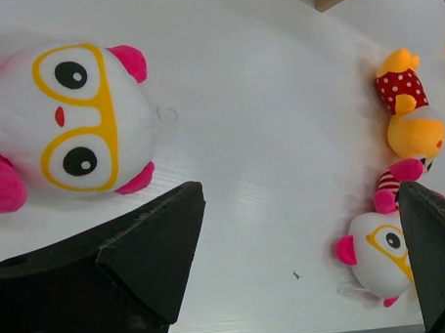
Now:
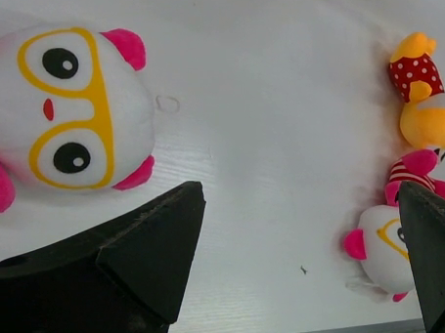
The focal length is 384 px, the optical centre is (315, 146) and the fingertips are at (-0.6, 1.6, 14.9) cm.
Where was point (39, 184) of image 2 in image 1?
[49, 185]
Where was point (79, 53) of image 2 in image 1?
[88, 66]
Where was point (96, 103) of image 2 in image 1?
[103, 111]
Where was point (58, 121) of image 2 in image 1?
[68, 127]
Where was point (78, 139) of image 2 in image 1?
[86, 144]
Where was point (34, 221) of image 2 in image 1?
[41, 223]
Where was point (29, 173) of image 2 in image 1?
[40, 175]
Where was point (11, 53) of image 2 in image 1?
[26, 65]
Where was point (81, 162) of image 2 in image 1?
[88, 165]
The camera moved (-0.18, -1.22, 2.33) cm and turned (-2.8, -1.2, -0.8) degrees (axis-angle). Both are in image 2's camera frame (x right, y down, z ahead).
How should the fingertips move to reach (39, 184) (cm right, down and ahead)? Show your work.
Match in image 1: (49, 185)
Lens distortion: small
Corrected for the turn = (49, 185) rotated by (2.8, 1.2, 0.8) degrees = (61, 162)
Shift in x = 61 - 39 = 22 px
Pixels from centre = 61 - 315 = -254 px
Depth = (focal length · move right - pixels from centre · move ahead) / shift = (384 · (-0.18) - (-254) · 2.33) / 22 = (-69.12 - (-591.82)) / 22 = 522.7 / 22 = 23.8 cm
Right of the camera ≈ -17.4 cm
Down from the camera ≈ 2.3 cm
From the fingertips = (right, down, depth) - fingertips = (-17.4, 2.3, 23.8) - (-0.6, 1.6, 14.9) = (-16.8, 0.7, 8.9) cm
Between the fingers? no
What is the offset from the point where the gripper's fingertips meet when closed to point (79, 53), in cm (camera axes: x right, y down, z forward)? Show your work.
Match in image 1: (88, 66)
Lens distortion: small
Corrected for the turn = (88, 66) rotated by (2.8, 1.2, 0.8) degrees = (97, 44)
Shift in x = 97 - 79 = 18 px
Pixels from centre = 97 - 315 = -218 px
Depth = (focal length · move right - pixels from centre · move ahead) / shift = (384 · (-0.18) - (-218) · 2.33) / 18 = (-69.12 - (-507.94)) / 18 = 438.82 / 18 = 24.4 cm
Right of the camera ≈ -15.2 cm
Down from the camera ≈ -6.0 cm
From the fingertips = (right, down, depth) - fingertips = (-15.2, -6.0, 24.4) - (-0.6, 1.6, 14.9) = (-14.6, -7.6, 9.5) cm
Between the fingers? no
